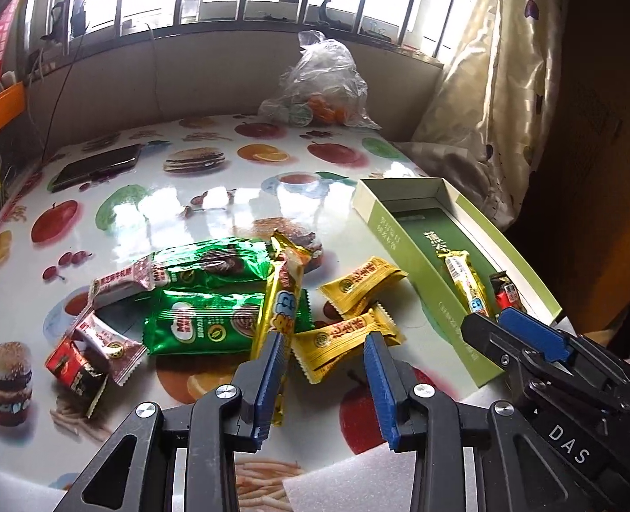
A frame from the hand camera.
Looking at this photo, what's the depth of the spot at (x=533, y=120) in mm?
Somewhere near 461mm.
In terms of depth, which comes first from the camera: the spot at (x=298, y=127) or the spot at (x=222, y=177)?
The spot at (x=222, y=177), it seems.
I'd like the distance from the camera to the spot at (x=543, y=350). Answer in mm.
Maybe 117mm.
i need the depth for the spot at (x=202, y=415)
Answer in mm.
63mm.
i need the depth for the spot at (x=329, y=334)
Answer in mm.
The camera is 181mm from the spot at (x=329, y=334).
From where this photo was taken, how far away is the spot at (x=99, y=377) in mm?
Its depth is about 130mm.
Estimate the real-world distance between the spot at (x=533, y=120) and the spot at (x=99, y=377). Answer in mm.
I'd say 881mm.
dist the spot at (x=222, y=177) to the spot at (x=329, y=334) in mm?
I get 252mm.
